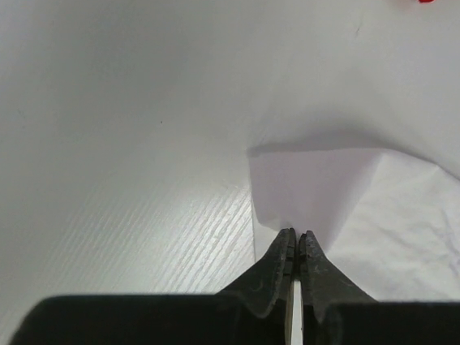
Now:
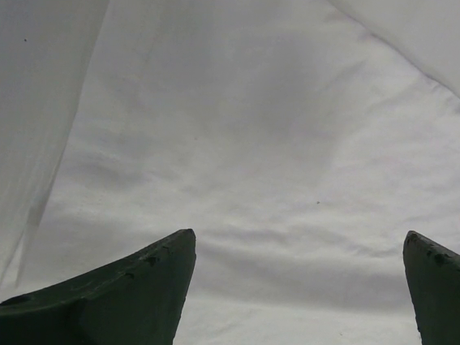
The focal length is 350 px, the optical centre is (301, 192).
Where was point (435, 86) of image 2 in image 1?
[433, 169]
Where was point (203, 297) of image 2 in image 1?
hidden
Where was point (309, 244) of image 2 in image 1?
hidden
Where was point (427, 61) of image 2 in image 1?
[427, 151]
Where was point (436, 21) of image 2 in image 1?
[433, 124]
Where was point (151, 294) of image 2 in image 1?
on the gripper
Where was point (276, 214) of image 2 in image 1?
hidden
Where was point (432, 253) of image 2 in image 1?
on the gripper
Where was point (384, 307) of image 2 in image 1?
out of view
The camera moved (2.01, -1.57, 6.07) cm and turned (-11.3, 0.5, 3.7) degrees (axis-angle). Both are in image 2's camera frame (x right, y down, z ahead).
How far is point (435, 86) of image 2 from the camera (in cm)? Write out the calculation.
Match in image 1: (433, 169)
Lens distortion: small
Corrected for the turn = (433, 169) rotated by (11.3, -0.5, -3.7) degrees = (430, 89)
Parallax in x = 430 - 435 = -5 px, too small to triangulate
Depth ≈ 20.7 cm
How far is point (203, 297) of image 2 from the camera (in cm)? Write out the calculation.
Match in image 1: hidden, so can't triangulate
Depth ≈ 21.6 cm
